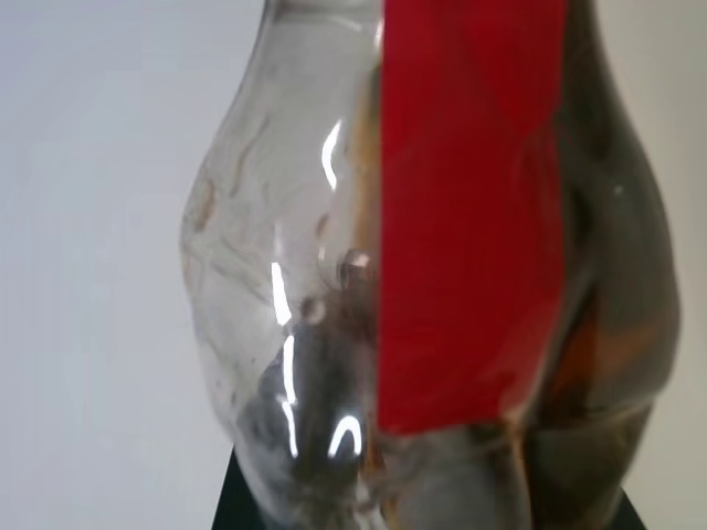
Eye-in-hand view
line length the surface at (515, 444) to the surface at (451, 282) ... 9.2 cm
3D dist the surface at (492, 297) to the surface at (461, 500) ... 10.8 cm
the surface at (382, 398) to the surface at (403, 394) dist ... 1.7 cm
